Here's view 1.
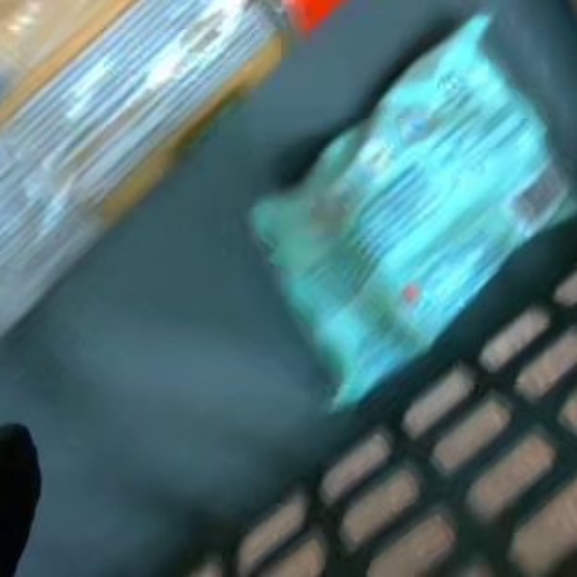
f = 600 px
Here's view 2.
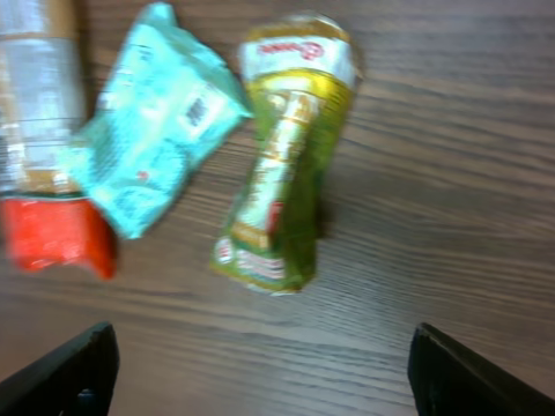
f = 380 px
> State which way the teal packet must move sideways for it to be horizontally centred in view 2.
right
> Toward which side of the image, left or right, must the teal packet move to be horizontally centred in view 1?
left
